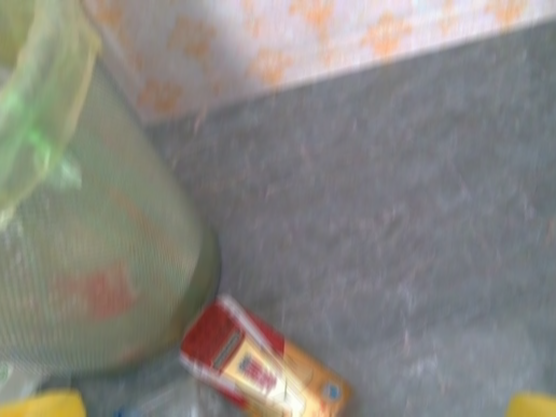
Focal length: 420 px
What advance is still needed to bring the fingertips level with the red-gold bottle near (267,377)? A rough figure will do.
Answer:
7 inches
